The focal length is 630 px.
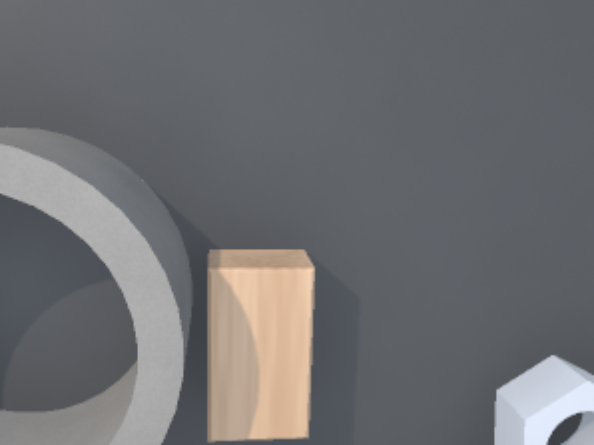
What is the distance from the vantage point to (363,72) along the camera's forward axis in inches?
7.20

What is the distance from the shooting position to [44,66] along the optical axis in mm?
172

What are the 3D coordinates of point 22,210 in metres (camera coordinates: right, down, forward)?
(-0.078, -0.003, 0.178)

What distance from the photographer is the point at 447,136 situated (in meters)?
0.190

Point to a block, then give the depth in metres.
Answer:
(260, 344), 0.170 metres

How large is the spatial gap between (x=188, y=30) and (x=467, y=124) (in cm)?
8.6

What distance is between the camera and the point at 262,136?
7.20 inches

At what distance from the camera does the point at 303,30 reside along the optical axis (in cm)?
17.9

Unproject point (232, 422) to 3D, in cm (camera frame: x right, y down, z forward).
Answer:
(-1.8, 5.6, 17.3)

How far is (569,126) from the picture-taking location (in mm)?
194

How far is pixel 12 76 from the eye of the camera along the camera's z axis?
6.75 inches

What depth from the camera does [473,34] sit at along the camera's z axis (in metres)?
0.185
